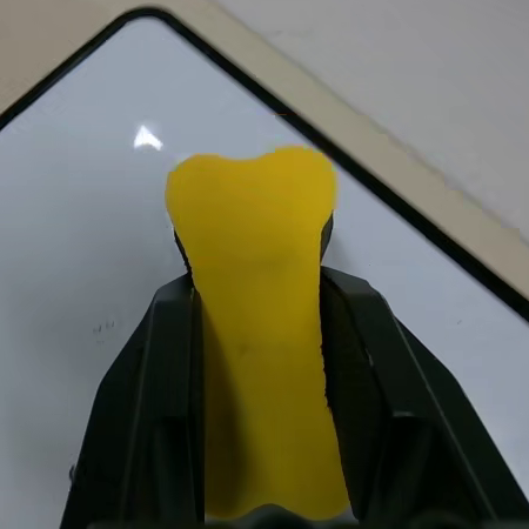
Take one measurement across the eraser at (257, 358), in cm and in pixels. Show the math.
Actual span ≈ 6.3 cm
Opposite edges: (249, 159), (263, 505)
Apparent span = sqrt((263 - 249)^2 + (505 - 159)^2) = 346 px
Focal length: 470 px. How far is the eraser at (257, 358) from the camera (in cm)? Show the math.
Distance from the camera = focal length * actual span / apparent span = 470 * 6.3 / 346 = 8.6 cm
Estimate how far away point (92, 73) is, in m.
0.137
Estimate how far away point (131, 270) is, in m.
0.118
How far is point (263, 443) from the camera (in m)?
0.083
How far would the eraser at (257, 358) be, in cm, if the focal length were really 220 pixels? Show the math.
Distance from the camera = focal length * actual span / apparent span = 220 * 6.3 / 346 = 4.0 cm
